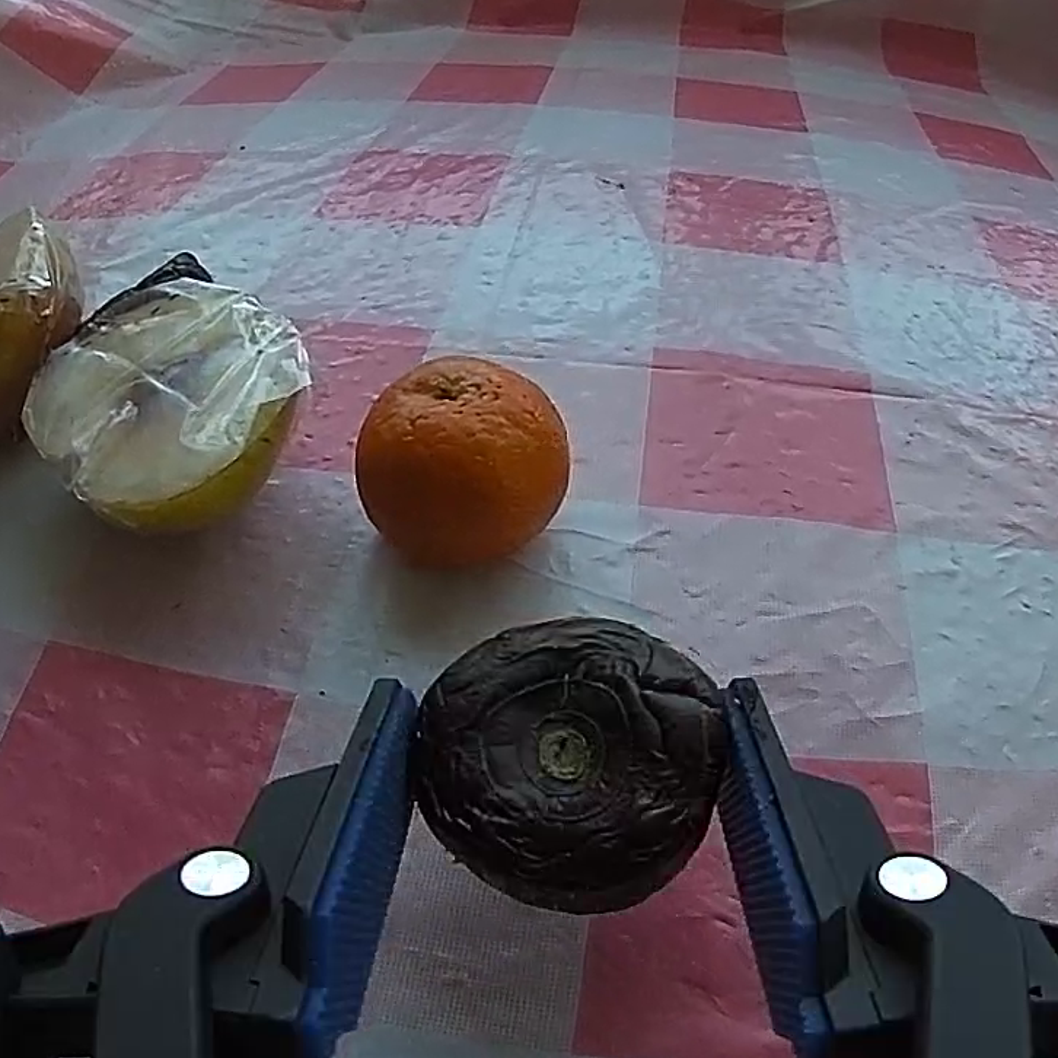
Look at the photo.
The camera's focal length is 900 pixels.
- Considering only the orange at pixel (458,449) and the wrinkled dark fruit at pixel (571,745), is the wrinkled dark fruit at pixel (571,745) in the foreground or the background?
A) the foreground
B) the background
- A
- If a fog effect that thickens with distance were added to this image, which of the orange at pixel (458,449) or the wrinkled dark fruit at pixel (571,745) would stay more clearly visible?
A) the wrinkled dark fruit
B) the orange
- A
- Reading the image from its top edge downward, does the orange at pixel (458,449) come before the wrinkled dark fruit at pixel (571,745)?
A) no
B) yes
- B
